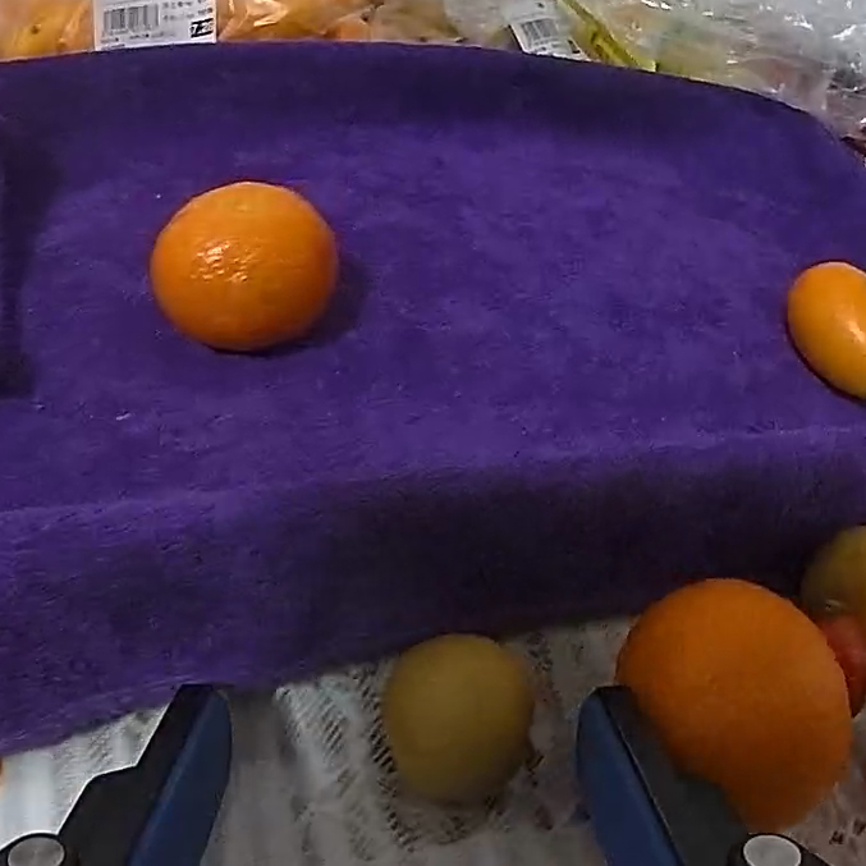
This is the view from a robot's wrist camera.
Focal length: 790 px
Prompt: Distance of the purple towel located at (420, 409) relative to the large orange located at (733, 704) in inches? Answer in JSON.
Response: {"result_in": 3.8}

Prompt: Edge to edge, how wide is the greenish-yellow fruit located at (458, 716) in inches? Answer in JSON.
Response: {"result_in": 0.9}

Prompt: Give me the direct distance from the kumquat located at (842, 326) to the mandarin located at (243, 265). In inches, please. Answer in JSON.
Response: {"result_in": 6.1}

